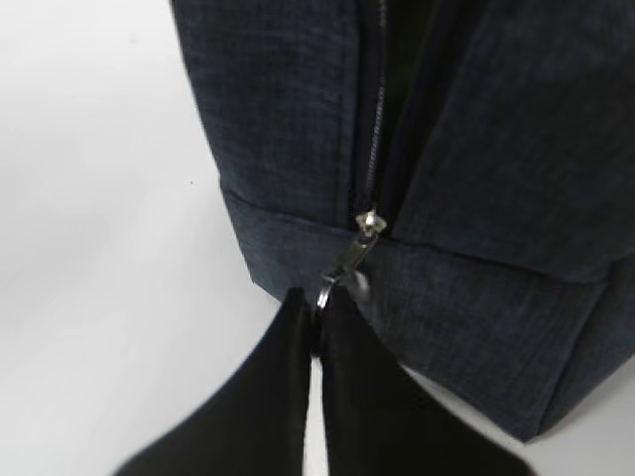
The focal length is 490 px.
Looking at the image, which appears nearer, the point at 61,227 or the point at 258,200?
the point at 258,200

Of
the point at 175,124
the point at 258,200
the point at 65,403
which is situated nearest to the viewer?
the point at 258,200

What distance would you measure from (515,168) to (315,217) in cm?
5.0

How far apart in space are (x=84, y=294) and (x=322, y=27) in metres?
0.201

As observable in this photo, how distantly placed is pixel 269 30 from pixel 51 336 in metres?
0.198

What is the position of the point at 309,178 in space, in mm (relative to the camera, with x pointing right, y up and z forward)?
(-2, 9, 108)

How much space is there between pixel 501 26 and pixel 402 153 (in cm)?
3.0

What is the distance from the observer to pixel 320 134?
0.319 ft

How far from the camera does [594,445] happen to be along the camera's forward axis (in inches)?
6.49

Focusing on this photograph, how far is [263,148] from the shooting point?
0.105m

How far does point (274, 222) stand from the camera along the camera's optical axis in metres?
0.129

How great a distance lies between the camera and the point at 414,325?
146 millimetres

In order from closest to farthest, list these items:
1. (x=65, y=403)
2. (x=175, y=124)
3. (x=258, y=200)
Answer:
(x=258, y=200)
(x=65, y=403)
(x=175, y=124)

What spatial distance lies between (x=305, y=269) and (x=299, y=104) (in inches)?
2.44

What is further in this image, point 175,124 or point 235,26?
point 175,124

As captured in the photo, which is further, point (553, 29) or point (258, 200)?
point (258, 200)

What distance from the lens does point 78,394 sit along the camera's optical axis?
0.205 metres

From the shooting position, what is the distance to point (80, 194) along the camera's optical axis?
273 mm

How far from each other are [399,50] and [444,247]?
50 mm

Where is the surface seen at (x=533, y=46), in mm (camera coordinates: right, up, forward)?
(31, 25, 70)

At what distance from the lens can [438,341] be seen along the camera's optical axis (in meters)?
0.147

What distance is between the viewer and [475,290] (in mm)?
122

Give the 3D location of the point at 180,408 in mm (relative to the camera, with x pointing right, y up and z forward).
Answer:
(-56, -75, 195)
